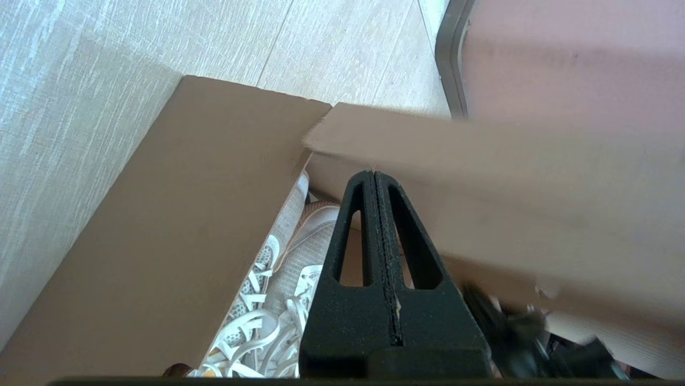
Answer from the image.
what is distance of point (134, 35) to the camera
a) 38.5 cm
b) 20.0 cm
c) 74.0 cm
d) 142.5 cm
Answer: b
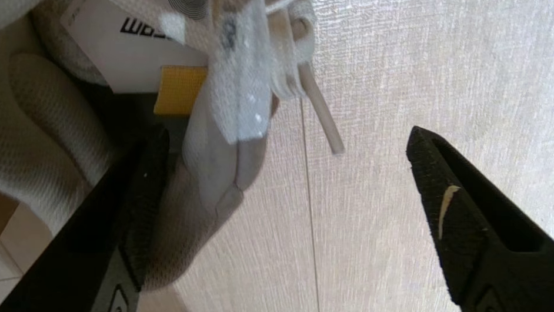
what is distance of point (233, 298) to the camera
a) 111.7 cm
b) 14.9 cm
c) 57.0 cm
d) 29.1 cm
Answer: d
